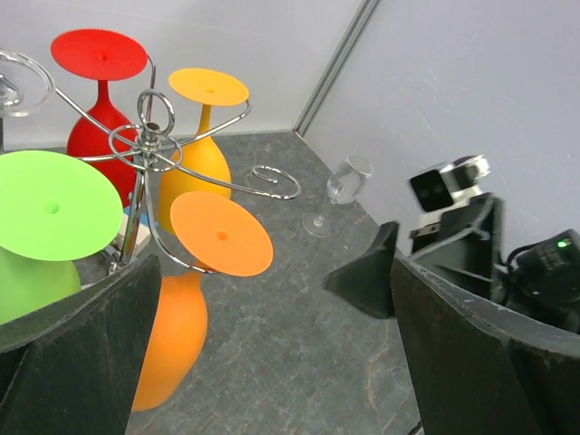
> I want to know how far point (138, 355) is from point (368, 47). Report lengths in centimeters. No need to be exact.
Approximately 95 cm
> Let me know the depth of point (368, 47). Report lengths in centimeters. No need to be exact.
Approximately 93 cm
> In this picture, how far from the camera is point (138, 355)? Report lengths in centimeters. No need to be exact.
Approximately 12 cm
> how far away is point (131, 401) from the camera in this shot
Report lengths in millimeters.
Approximately 119 mm
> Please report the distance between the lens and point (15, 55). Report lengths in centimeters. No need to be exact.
Approximately 27 cm
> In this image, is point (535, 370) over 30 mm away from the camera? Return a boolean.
True
